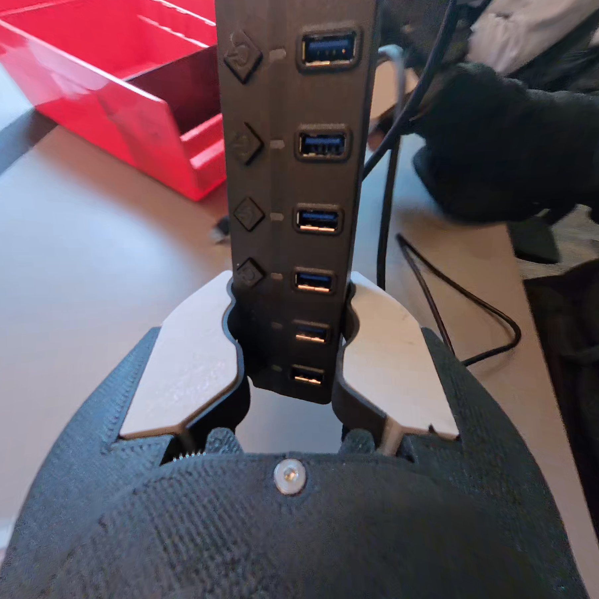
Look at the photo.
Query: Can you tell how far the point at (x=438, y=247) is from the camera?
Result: Roughly 30.5 cm
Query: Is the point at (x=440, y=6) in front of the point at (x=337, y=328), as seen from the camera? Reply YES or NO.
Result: NO
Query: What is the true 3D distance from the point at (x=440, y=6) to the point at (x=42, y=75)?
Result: Roughly 34.9 cm
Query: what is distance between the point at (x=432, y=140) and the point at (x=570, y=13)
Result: Roughly 72.2 cm
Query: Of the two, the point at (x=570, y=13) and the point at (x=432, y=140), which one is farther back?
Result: The point at (x=570, y=13)
